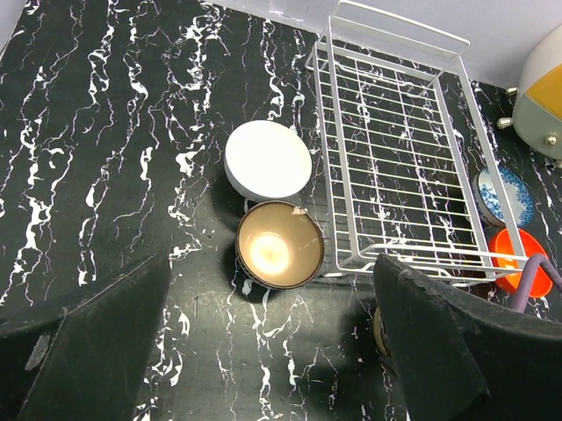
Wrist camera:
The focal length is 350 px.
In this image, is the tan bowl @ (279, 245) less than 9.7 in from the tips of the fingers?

nope

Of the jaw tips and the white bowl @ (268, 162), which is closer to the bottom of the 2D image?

the jaw tips

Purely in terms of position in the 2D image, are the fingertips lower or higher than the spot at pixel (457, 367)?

higher

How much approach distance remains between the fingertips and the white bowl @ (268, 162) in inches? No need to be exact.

approx. 10 in

